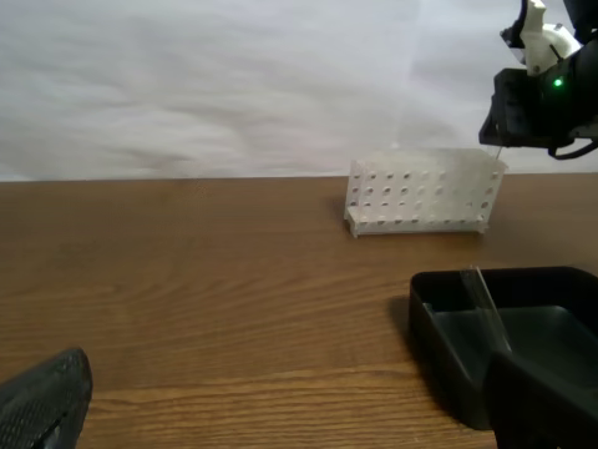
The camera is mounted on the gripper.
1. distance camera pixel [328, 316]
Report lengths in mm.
Somewhere near 375 millimeters.
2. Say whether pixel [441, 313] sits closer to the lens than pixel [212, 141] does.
Yes
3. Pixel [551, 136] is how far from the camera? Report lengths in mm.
It's roughly 372 millimeters from the lens.
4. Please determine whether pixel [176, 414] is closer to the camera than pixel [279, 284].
Yes
